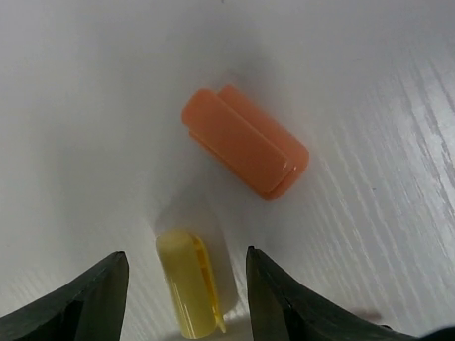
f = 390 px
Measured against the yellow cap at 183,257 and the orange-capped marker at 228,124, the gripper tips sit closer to the yellow cap.
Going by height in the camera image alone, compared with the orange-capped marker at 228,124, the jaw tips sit lower.
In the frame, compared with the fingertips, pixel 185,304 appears lower.
